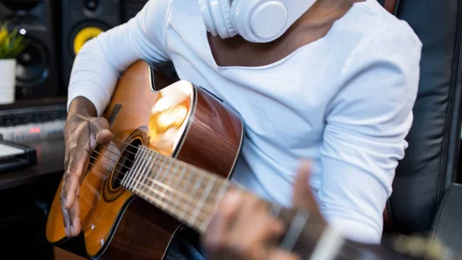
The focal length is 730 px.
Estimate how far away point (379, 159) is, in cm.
102.2
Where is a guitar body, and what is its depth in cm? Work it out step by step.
Location: (162, 133)
Edge pixels: (90, 257), (195, 86)
Apparent size = sqrt((195 - 90)^2 + (257 - 86)^2) = 201 px
Physical size ≈ 31.6 cm
Depth = focal length * physical size / apparent size = 730 * 31.6 / 201 = 114.8 cm
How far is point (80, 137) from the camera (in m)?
1.28
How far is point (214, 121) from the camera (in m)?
1.09
